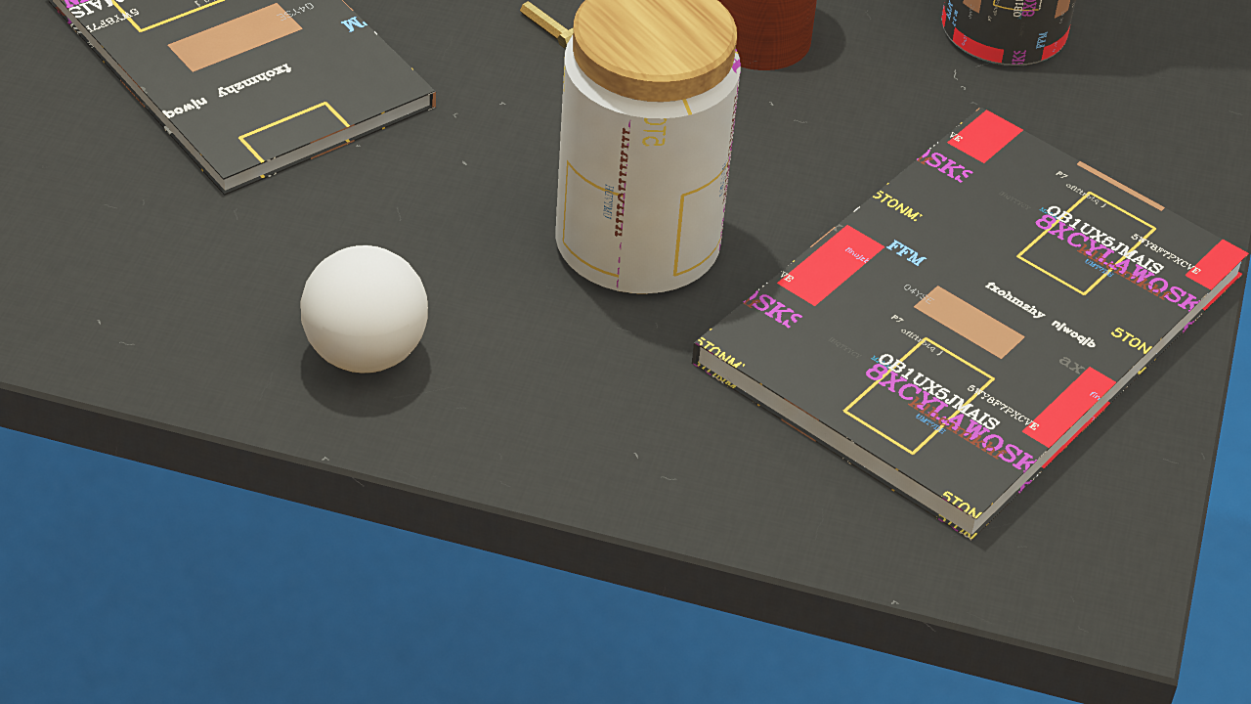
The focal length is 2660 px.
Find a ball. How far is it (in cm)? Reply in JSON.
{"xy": [364, 309], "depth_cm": 115.0}
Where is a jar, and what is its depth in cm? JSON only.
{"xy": [646, 141], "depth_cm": 116.2}
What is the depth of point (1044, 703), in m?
2.20
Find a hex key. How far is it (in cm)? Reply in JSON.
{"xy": [546, 23], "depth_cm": 136.4}
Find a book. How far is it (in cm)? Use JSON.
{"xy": [970, 318], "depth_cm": 121.6}
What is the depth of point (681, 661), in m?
2.21
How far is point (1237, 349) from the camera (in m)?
2.50
